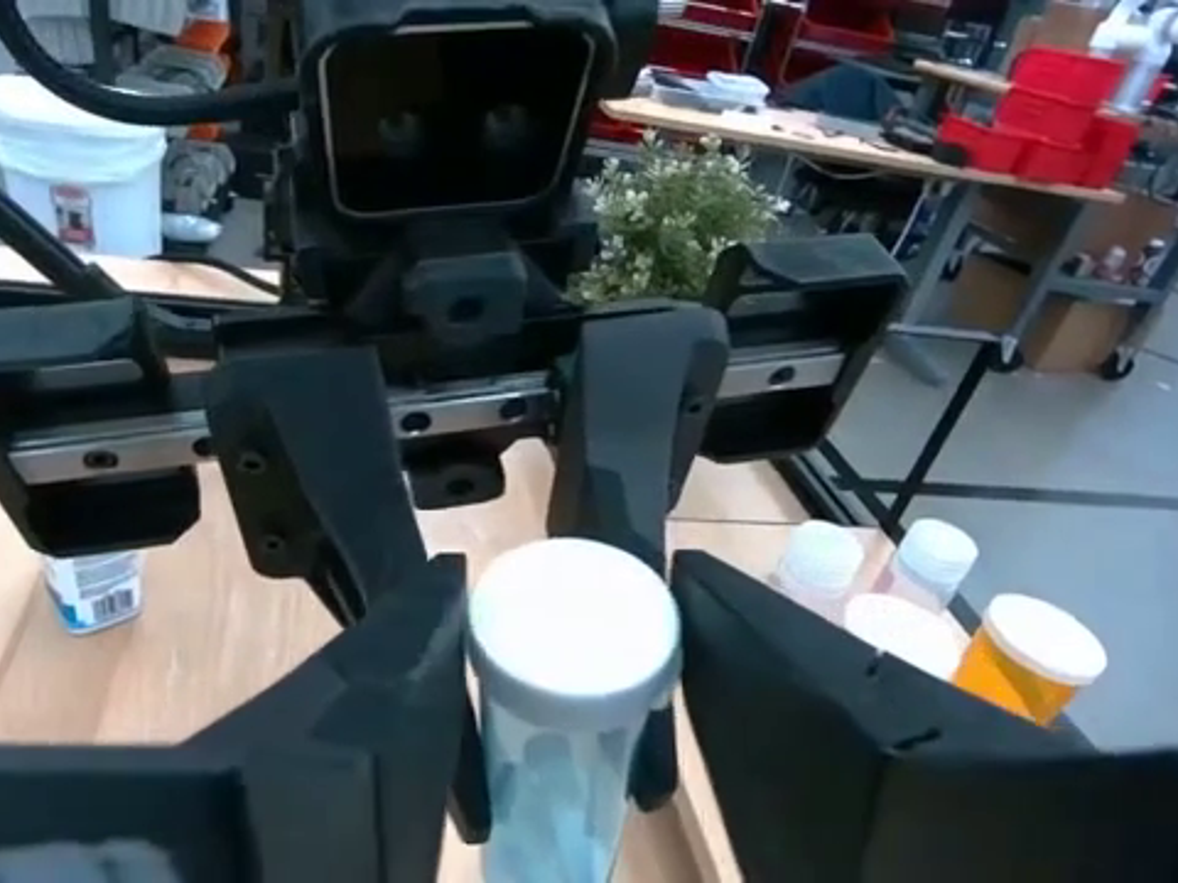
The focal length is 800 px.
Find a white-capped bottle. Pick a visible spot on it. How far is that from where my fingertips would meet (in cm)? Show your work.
Where the fingertips would meet: at (566, 579), depth: about 10.9 cm
White-capped bottle: at (575, 629), depth: about 9.6 cm
Forward = object depth - fingertip depth = 9.6 - 10.9 = -1.3 cm
Right of the fingertips: about 0.0 cm
Down from the fingertips: about 0.4 cm
Straight-line distance = sqrt(forward^2 + right^2 + down^2) = sqrt((-1.3)^2 + 0.0^2 + 0.4^2) = 1.4 cm
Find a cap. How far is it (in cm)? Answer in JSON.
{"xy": [892, 624], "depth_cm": 31.9}
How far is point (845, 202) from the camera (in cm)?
304.8
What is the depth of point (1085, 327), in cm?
300.1
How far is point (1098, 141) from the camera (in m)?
2.427
